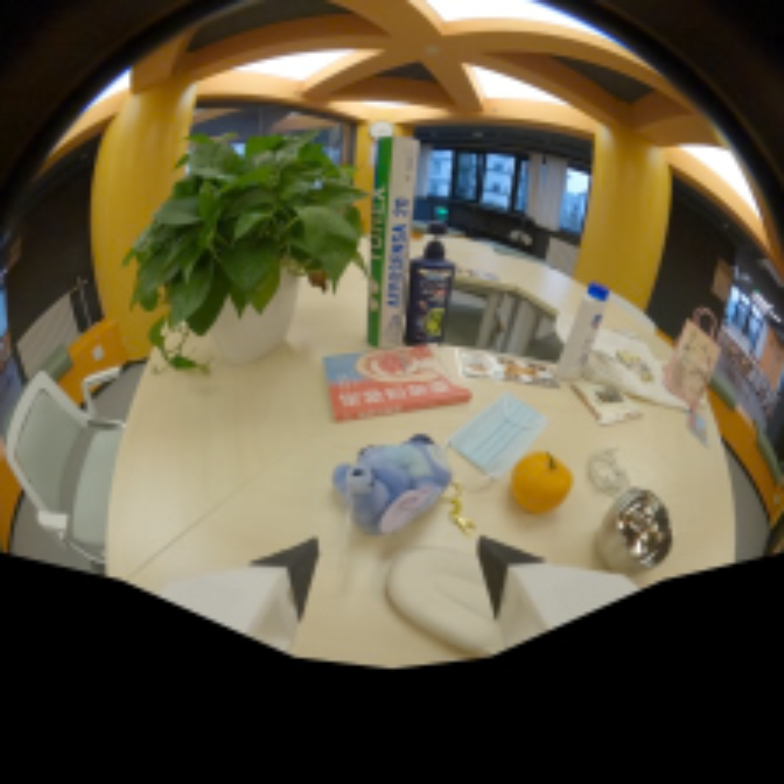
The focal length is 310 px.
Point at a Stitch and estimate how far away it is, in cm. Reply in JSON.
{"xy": [393, 481], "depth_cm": 27.2}
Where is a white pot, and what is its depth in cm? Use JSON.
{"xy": [246, 327], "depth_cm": 44.4}
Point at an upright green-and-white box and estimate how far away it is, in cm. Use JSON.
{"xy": [390, 232], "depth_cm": 43.4}
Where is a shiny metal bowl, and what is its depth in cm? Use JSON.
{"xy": [635, 526], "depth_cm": 21.6}
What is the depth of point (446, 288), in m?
0.49
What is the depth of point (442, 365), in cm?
50.9
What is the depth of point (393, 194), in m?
0.39
